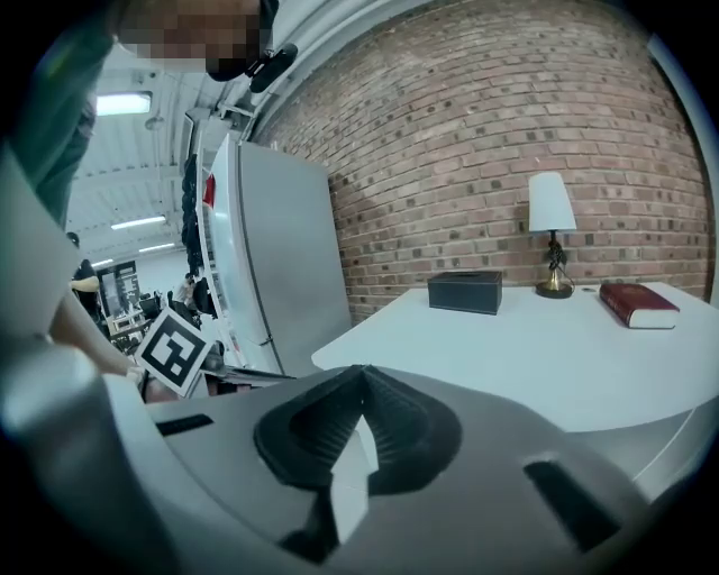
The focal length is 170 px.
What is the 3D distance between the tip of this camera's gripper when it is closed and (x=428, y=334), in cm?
31.9

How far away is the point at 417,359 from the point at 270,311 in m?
0.555

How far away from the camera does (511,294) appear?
0.471m

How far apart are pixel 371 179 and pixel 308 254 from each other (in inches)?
19.42

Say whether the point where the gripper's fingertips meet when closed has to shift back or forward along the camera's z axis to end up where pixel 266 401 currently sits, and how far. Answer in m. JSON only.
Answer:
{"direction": "back", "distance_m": 0.053}

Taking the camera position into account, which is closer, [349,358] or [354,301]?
[349,358]

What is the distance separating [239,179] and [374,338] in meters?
0.717

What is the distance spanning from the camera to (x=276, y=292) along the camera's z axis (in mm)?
630

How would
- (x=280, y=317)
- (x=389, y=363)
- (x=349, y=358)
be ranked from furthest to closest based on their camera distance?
(x=280, y=317) > (x=349, y=358) > (x=389, y=363)

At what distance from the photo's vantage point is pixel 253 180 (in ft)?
1.762

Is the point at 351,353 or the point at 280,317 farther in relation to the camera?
the point at 280,317

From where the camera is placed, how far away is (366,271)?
36.84 inches

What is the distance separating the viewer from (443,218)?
2.108 feet

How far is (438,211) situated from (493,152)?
331mm

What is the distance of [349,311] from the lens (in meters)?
1.091

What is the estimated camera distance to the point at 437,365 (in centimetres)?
26.4

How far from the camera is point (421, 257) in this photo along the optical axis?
2.420 feet

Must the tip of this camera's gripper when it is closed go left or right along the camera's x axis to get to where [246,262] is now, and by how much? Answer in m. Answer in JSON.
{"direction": "left", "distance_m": 0.405}

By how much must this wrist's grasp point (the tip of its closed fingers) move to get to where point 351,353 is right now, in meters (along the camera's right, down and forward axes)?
(-0.018, 0.102, 0.247)

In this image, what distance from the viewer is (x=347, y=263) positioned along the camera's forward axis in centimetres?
100.6

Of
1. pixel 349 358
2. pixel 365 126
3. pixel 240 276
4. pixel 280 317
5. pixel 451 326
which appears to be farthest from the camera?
pixel 365 126

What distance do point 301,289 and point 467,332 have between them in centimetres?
64.4

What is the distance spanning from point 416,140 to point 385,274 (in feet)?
2.147

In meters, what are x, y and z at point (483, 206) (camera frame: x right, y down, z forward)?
(0.462, -0.291, 0.537)

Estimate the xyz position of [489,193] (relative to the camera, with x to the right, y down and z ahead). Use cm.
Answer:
(47.9, -33.5, 51.2)

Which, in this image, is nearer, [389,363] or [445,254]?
[389,363]

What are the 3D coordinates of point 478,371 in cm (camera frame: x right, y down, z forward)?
(18.5, 14.3, 22.3)
